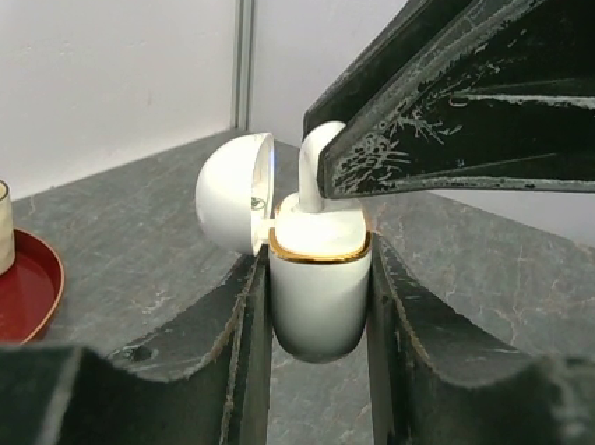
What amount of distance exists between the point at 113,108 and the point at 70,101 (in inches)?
3.01

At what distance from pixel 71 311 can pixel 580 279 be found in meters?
0.587

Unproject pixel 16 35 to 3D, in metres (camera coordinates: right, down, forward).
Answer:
(-0.355, -0.237, 0.691)

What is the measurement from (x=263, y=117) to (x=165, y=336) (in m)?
1.007

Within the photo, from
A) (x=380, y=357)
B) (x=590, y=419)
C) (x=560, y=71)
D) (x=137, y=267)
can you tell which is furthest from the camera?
(x=137, y=267)

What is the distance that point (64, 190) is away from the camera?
2.533 ft

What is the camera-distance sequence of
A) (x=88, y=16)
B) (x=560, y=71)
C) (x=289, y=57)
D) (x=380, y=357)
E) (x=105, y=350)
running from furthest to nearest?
(x=289, y=57)
(x=88, y=16)
(x=105, y=350)
(x=560, y=71)
(x=380, y=357)

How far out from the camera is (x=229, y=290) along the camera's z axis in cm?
11.0

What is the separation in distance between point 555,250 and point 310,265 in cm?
70.4

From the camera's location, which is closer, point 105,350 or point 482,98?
point 482,98

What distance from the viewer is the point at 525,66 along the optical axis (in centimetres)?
12.4

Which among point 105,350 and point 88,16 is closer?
point 105,350

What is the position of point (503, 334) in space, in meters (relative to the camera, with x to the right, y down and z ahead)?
(0.216, 0.117, 0.568)

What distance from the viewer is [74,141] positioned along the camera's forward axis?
0.816m

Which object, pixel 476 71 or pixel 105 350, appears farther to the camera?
pixel 105 350

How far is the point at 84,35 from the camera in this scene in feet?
2.509

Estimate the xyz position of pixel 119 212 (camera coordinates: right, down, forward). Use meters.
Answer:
(-0.231, -0.014, 0.728)

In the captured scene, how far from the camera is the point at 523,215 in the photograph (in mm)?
828

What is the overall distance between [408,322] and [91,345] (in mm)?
478

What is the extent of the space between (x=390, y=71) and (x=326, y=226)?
0.146ft

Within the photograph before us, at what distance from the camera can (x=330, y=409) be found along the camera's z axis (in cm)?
46.7

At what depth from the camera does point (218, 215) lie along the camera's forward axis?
0.429 ft

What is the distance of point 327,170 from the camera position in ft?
0.431
